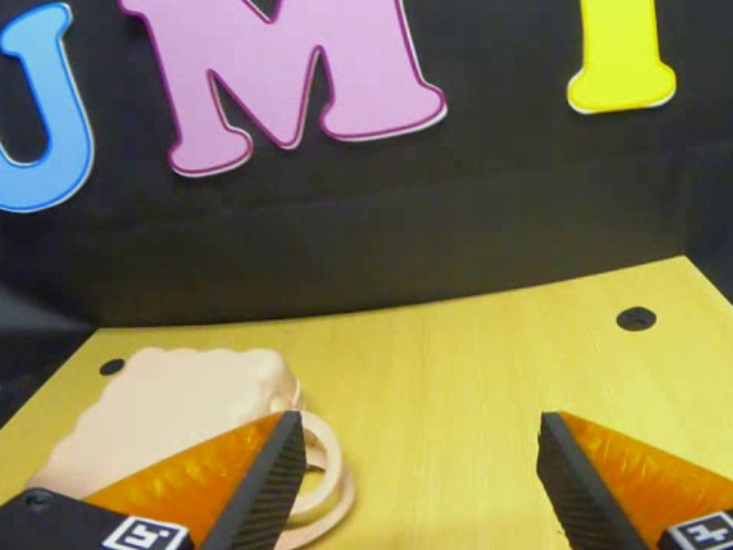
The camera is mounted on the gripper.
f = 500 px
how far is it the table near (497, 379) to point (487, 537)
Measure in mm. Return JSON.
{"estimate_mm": 245}

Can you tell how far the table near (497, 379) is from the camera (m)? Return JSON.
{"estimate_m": 0.591}

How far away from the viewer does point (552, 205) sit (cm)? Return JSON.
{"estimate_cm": 62.7}

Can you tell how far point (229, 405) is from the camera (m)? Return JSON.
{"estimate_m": 0.437}

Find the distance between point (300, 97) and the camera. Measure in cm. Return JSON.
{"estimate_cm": 53.4}

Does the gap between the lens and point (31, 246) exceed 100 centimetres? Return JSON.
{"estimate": false}

